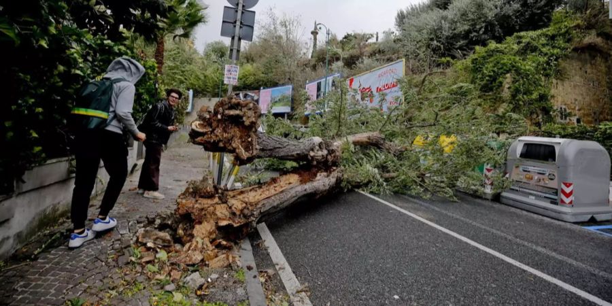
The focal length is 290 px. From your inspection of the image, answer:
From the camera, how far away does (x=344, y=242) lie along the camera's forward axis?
348 centimetres

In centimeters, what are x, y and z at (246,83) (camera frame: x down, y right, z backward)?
(-677, -583, -2820)

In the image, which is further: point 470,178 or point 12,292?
point 470,178

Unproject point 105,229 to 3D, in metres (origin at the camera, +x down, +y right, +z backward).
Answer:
(0.79, -2.08, -2.97)

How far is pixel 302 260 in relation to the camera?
10.0 feet

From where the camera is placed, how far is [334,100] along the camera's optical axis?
586cm

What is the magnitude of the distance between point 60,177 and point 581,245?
6.59 m

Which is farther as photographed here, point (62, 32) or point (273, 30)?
point (273, 30)

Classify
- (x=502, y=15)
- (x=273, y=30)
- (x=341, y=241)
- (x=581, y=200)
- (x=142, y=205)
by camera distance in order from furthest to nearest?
(x=273, y=30), (x=502, y=15), (x=581, y=200), (x=142, y=205), (x=341, y=241)

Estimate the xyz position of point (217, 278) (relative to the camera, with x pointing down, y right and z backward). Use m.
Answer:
(1.07, -0.75, -2.46)

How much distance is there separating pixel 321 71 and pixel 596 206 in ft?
69.5

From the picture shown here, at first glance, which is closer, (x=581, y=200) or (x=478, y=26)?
(x=581, y=200)

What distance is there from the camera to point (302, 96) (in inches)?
224

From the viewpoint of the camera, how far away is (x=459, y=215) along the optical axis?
4.80 m

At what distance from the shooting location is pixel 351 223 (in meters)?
4.16

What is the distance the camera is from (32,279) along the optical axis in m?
2.18

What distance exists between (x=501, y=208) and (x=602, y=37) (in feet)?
39.9

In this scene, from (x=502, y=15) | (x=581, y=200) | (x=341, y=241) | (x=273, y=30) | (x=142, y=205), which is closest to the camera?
(x=341, y=241)

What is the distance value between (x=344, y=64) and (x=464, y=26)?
10.3 m

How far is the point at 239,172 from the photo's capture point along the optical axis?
7438mm

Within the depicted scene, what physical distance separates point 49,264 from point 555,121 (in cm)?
1456

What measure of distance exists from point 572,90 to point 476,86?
441 cm

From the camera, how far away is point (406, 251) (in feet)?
10.7
